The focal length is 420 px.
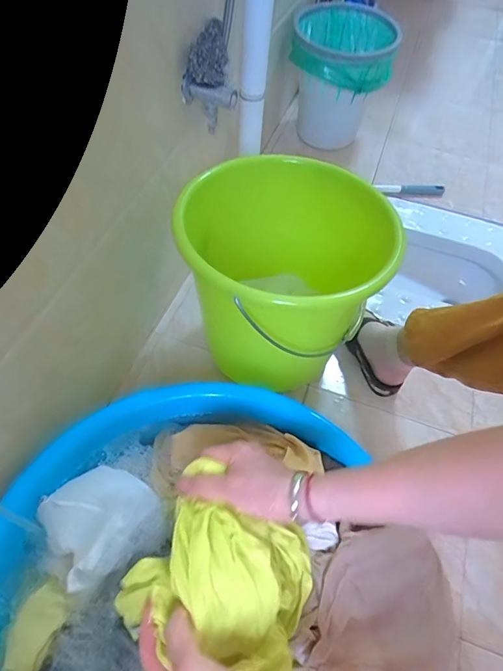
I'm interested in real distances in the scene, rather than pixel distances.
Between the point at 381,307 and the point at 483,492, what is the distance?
0.64 m

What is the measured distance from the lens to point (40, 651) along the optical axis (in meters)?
0.43

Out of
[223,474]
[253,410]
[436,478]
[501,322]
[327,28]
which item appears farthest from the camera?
[327,28]

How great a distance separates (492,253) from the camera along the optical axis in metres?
1.03

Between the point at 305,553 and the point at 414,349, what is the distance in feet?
1.05

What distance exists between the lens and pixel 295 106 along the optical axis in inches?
47.03

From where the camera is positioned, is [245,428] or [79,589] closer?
[79,589]

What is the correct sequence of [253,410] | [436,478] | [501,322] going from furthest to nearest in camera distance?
1. [253,410]
2. [501,322]
3. [436,478]

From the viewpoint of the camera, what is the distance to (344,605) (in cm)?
41.3

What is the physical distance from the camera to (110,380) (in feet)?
2.27

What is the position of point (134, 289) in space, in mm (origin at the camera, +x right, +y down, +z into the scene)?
(-201, -79, 718)

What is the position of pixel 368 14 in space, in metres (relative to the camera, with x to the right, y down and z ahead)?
(0.283, -0.779, 1.017)

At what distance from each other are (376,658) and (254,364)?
17.12 inches

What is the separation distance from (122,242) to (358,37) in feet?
2.83

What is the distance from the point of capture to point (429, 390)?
0.78 metres

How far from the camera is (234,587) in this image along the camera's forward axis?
1.129 feet

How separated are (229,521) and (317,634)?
0.15m

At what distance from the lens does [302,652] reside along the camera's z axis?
0.41 metres

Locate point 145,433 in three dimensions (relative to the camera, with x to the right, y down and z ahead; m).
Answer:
(-0.143, 0.133, 0.568)

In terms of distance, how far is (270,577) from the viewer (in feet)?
1.17

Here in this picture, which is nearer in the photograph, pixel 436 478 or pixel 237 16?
pixel 436 478

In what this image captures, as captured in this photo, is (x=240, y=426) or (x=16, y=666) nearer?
(x=16, y=666)

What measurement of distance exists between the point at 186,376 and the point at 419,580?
50.8 centimetres
